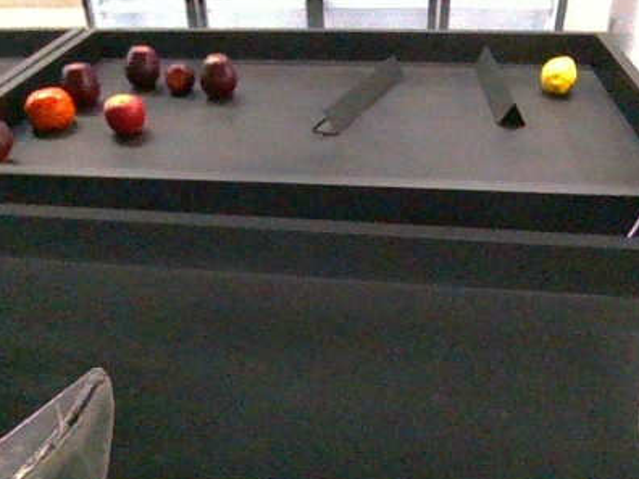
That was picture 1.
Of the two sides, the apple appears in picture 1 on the left.
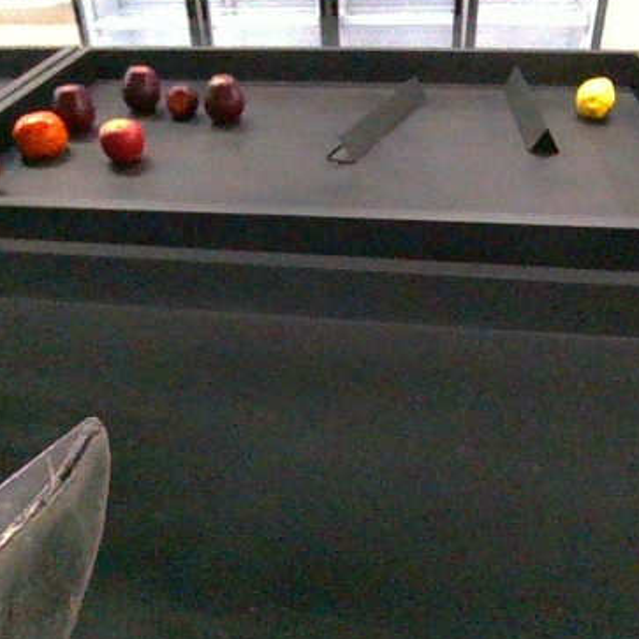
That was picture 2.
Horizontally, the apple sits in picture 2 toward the left.
